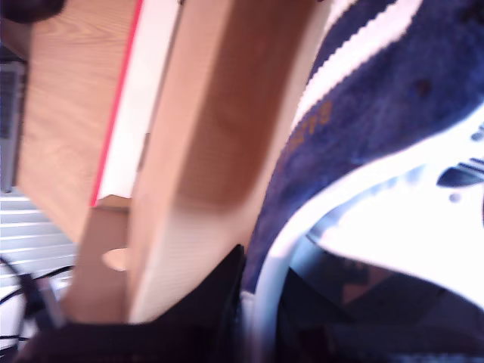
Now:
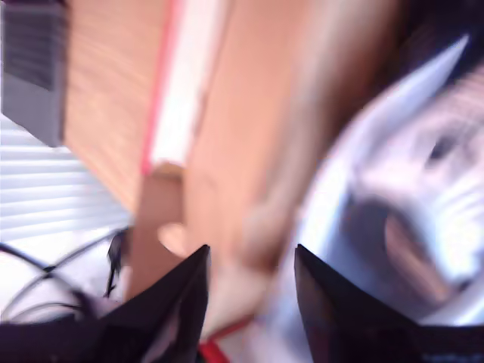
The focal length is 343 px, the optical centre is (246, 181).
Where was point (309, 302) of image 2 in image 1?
on the gripper
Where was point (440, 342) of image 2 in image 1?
on the gripper
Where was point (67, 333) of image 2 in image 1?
on the gripper
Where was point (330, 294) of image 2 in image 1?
on the gripper
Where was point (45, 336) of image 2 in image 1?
on the gripper
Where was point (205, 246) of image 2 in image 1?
on the gripper
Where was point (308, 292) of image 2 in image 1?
on the gripper
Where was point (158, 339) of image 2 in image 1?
on the gripper
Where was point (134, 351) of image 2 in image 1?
on the gripper
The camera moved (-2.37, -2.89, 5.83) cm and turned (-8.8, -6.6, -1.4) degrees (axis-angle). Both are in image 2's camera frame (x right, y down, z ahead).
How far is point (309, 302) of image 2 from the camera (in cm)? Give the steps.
In image 1: it moves with the camera, so can't triangulate
Estimated depth: about 10.9 cm
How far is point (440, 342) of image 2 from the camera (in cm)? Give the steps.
In image 1: it moves with the camera, so can't triangulate
Estimated depth: about 5.4 cm
